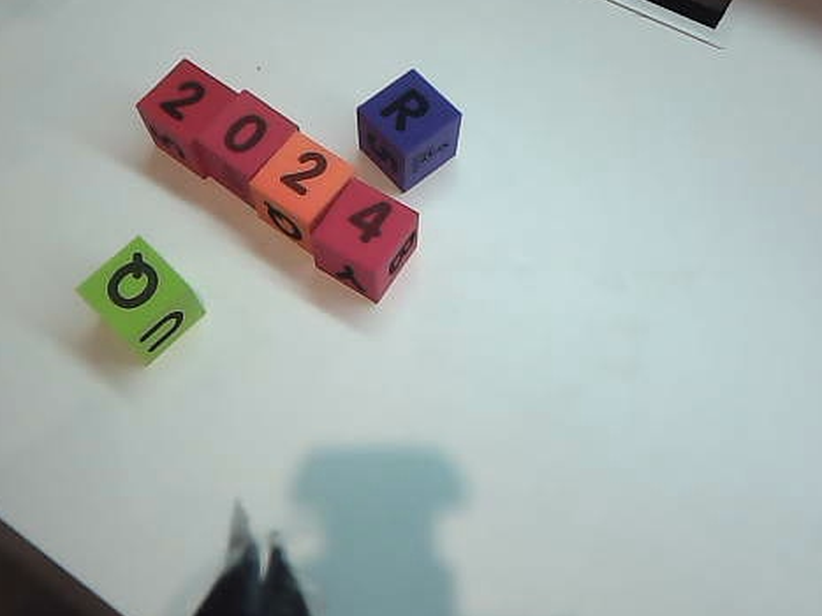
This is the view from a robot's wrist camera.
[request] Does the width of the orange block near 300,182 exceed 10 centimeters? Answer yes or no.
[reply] No
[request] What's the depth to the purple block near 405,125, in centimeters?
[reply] 53.0 centimeters
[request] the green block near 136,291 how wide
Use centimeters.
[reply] 6.5 centimeters
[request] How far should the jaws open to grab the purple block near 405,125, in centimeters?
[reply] 6.3 centimeters
